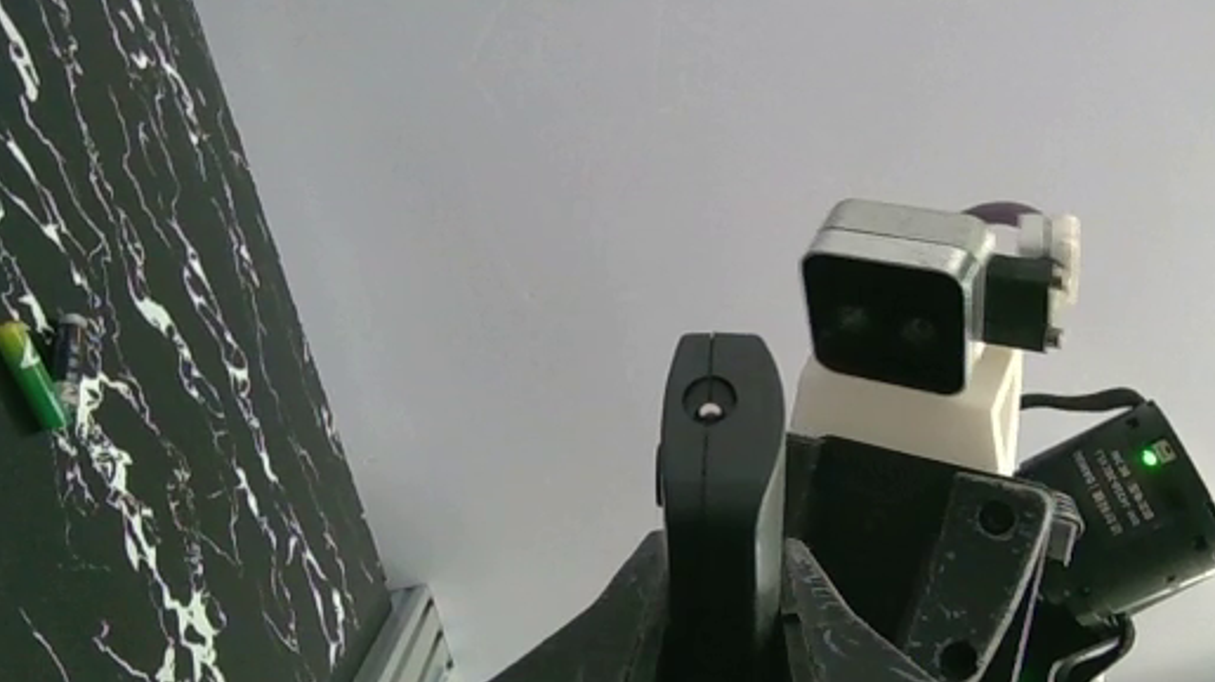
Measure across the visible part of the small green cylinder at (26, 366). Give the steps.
True size ≈ 4.3 cm
Edges: (5, 322), (57, 428)
Size in pixels = √((57 - 5)² + (428 - 322)²) = 118 px
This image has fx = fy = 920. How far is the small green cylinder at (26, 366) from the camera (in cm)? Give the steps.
Distance = focal length × true size / size in pixels = 920 × 4.3 / 118 = 33.5 cm
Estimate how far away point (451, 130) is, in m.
0.679
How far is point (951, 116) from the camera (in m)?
0.710
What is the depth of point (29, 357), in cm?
34.5
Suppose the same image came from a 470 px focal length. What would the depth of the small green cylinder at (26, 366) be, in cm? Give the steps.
Distance = focal length × true size / size in pixels = 470 × 4.3 / 118 = 17.1 cm
